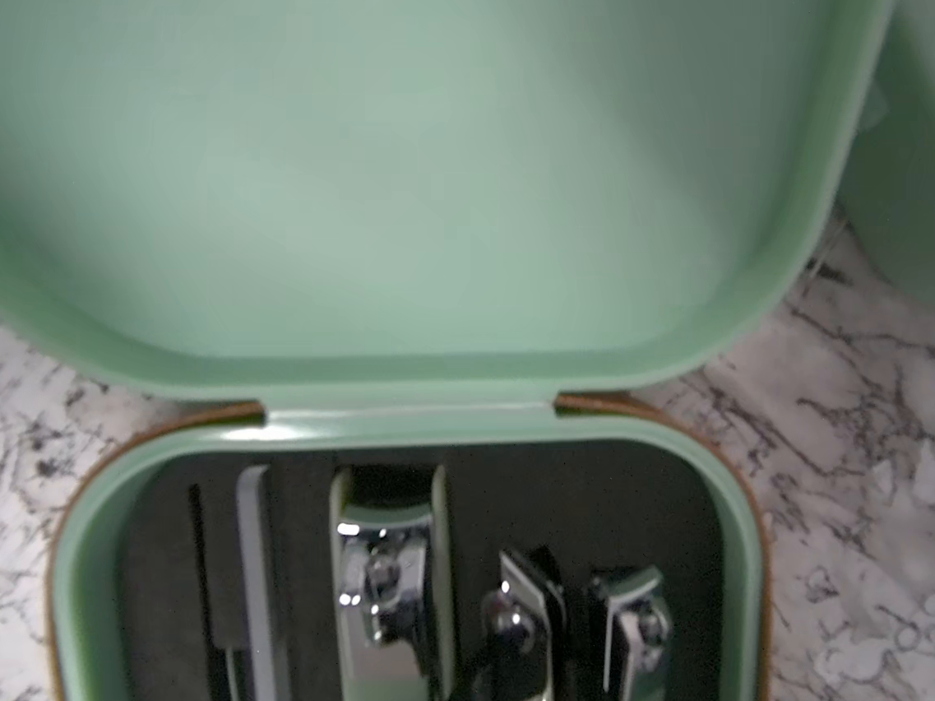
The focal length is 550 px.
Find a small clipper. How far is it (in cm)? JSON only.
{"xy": [634, 624], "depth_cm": 8.9}
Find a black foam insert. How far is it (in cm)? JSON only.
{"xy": [612, 501], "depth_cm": 9.1}
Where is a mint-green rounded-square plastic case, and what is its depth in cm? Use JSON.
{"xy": [381, 172], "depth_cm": 6.2}
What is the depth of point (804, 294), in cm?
10.1
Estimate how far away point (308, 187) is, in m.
0.062
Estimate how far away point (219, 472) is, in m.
0.085
